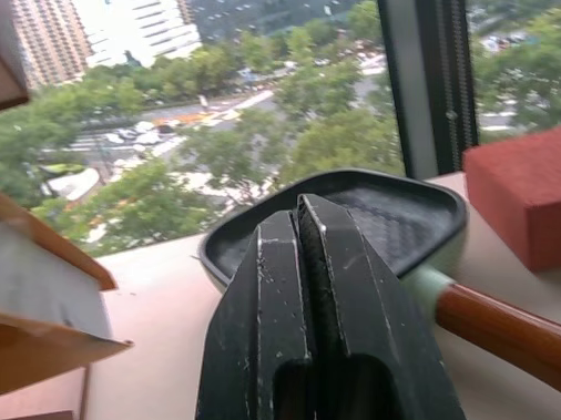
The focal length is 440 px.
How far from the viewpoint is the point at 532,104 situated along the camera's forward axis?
3.367 ft

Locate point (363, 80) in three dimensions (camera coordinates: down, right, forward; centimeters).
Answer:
(-27.9, 17.6, 93.8)

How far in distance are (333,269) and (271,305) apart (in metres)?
0.011

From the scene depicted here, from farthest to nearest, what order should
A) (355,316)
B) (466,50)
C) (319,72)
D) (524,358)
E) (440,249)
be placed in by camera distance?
(319,72) → (466,50) → (440,249) → (524,358) → (355,316)

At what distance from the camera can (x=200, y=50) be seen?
3.011 feet

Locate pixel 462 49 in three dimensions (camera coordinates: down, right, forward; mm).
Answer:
(-253, 285, 689)

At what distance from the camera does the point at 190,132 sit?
98.3 cm

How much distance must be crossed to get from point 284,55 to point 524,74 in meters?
0.548

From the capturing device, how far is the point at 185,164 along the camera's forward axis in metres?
1.012

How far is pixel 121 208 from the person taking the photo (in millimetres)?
1046

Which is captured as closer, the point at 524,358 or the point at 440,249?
the point at 524,358

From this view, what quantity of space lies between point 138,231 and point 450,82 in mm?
768

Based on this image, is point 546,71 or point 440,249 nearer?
point 440,249

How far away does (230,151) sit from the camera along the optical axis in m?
1.003

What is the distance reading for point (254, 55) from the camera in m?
0.926

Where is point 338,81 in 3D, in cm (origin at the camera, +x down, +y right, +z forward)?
(-27.9, 12.5, 94.4)

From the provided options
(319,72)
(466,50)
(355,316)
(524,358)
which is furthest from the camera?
(319,72)

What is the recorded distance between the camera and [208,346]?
0.065 metres

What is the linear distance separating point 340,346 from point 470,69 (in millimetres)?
748

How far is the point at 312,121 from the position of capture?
0.981 metres

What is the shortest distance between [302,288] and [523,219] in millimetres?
306

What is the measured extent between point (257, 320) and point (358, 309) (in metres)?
0.014

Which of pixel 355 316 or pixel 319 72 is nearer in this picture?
pixel 355 316
